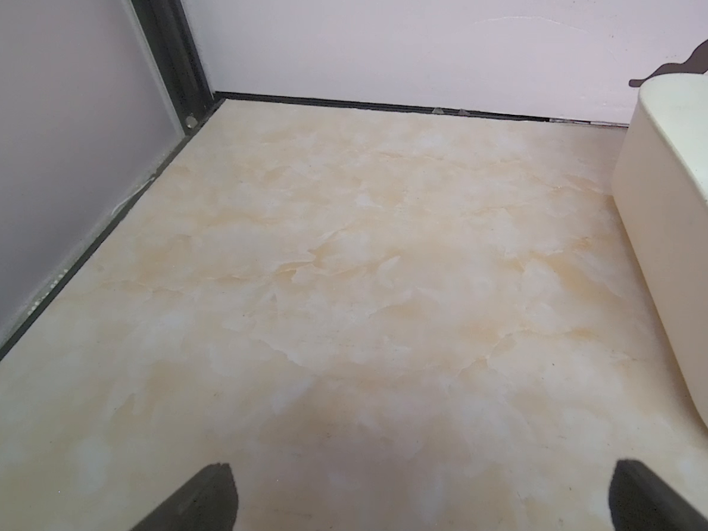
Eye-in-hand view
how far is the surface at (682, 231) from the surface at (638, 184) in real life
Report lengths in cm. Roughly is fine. ~7 cm
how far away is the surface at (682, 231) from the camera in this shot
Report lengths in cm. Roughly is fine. ~18 cm
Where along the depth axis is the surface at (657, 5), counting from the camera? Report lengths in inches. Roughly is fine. ~13 in
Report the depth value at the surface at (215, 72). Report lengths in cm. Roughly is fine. ~45 cm
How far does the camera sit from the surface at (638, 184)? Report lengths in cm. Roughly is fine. ~23 cm
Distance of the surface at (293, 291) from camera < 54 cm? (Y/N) Y
